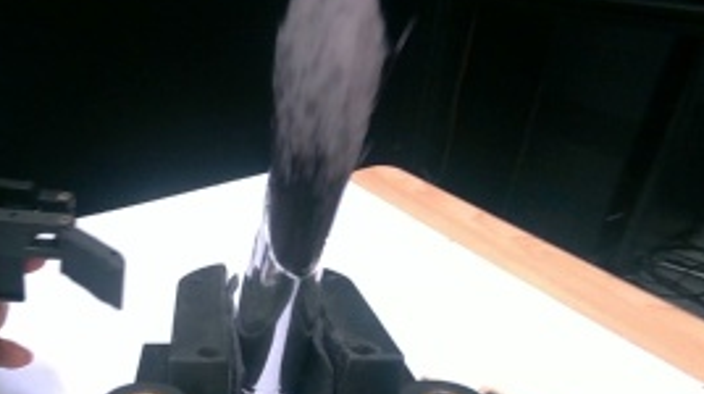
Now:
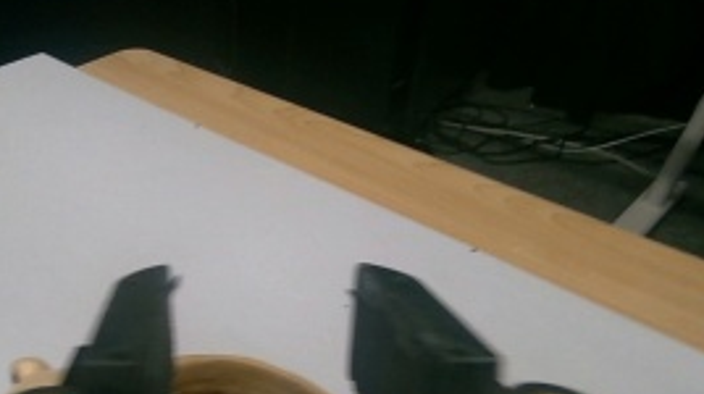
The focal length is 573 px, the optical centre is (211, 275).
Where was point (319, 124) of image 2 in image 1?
[554, 256]
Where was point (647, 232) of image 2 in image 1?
out of view
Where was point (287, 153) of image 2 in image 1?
[525, 276]
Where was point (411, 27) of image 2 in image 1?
[638, 164]
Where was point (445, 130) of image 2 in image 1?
[663, 271]
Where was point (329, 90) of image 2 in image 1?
[536, 213]
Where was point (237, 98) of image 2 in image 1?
[479, 222]
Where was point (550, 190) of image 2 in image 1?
out of view
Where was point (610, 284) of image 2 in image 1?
out of view
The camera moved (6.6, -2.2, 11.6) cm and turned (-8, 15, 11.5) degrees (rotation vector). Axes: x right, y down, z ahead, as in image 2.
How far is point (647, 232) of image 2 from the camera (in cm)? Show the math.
Match in image 1: out of view, so can't triangulate
Depth ≈ 130.6 cm
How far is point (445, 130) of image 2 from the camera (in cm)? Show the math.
Match in image 1: (663, 271)
Lens distortion: small
Without the rotation = (663, 271) rotated by (8, -15, -11.5) degrees = (448, 132)
Disparity in x = 448 - 445 = 3 px, too small to triangulate
Depth ≈ 172.4 cm
